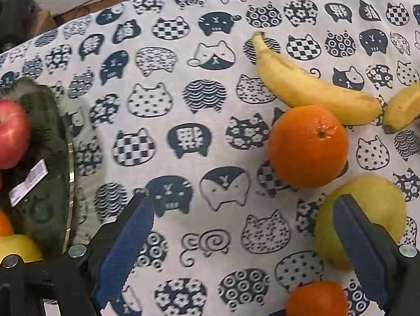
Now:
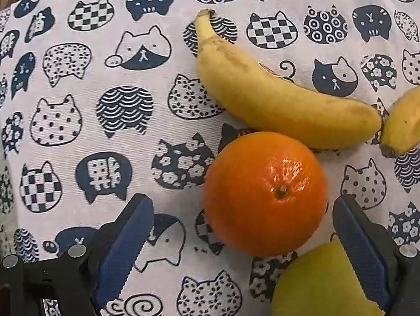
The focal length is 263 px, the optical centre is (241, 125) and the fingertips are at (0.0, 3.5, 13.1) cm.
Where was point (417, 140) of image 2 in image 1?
[409, 121]
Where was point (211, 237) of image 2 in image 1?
[268, 184]
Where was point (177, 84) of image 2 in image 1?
[242, 81]
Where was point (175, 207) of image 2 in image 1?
[242, 162]
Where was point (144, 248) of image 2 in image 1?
[219, 193]
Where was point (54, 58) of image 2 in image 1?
[146, 56]
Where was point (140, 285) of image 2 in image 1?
[214, 222]
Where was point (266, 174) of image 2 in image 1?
[312, 125]
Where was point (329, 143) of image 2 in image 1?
[347, 120]
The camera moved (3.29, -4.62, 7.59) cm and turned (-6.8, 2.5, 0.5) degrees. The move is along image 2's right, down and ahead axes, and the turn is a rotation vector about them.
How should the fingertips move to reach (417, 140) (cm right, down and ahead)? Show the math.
Same point in image 1: (409, 121)
Lens distortion: too large to triangulate
Estimated depth ~ 16.4 cm
Right of the camera ~ 13.1 cm
Down from the camera ~ 1.2 cm
Offset = (right, down, depth) - fingertips = (13.1, 1.2, 16.4) - (0.0, 3.5, 13.1) = (13.1, -2.3, 3.3) cm
Would the fingertips close on that exact spot? no
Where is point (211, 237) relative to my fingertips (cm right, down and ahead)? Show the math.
Same point in image 1: (268, 184)
Lens distortion: too large to triangulate
Estimated depth ~ 15.4 cm
Right of the camera ~ -1.9 cm
Down from the camera ~ 7.0 cm
Offset = (right, down, depth) - fingertips = (-1.9, 7.0, 15.4) - (0.0, 3.5, 13.1) = (-1.9, 3.5, 2.3) cm
Would the fingertips close on that exact spot? no
